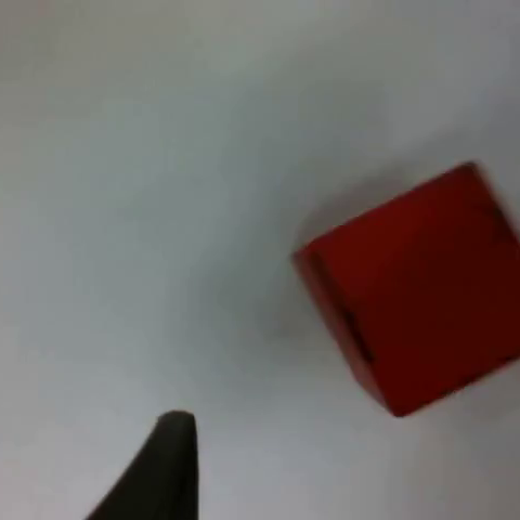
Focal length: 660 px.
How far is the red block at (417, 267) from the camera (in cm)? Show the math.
Real size: about 4.5 cm
Edges: (384, 205), (476, 378)
Apparent size = sqrt((476 - 384)^2 + (378 - 205)^2) = 196 px
Distance from the camera = focal length * real size / apparent size = 660 * 4.5 / 196 = 15.2 cm
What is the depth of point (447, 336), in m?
0.153
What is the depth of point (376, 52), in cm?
20.8
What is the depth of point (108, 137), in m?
0.209
